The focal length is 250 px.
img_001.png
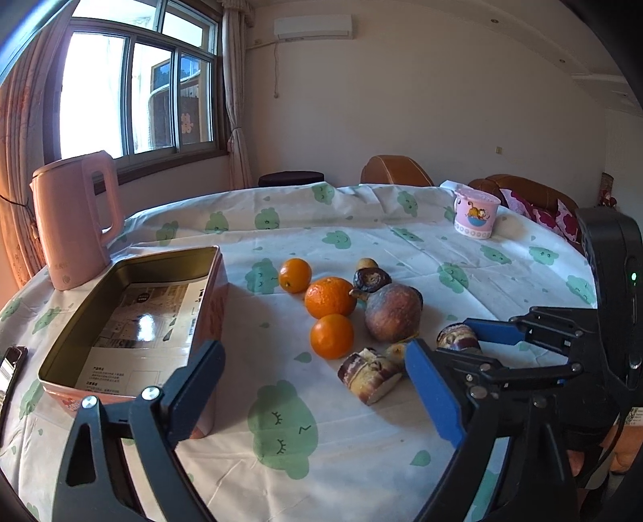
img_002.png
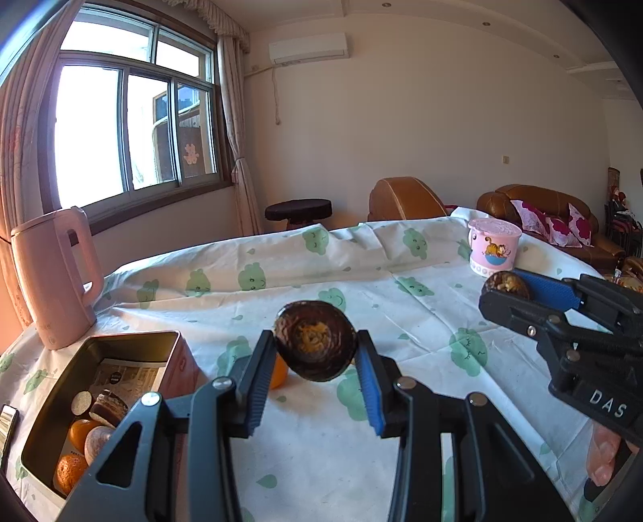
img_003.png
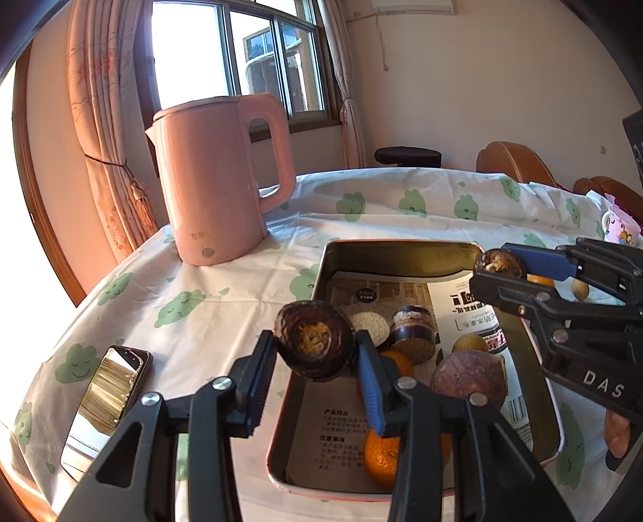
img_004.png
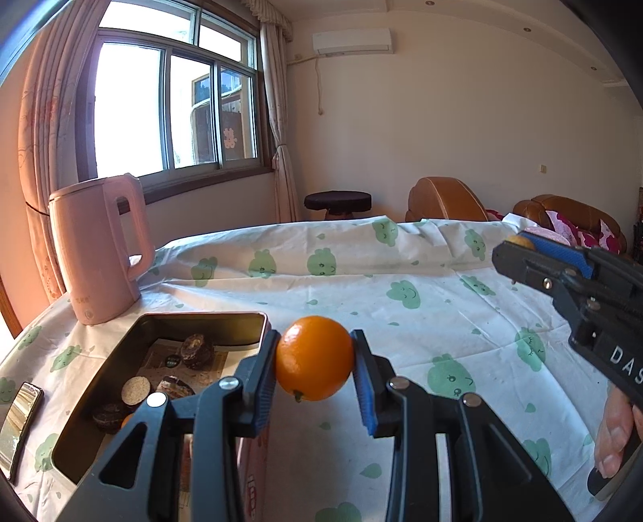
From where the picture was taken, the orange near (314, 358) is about 93 mm away.
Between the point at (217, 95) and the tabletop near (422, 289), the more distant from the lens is the point at (217, 95).
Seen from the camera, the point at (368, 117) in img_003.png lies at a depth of 2090 mm.
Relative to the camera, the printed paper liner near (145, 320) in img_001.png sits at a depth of 214 mm.
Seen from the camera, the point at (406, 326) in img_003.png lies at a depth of 150 mm.
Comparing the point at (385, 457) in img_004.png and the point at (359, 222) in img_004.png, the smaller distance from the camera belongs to the point at (385, 457) in img_004.png.
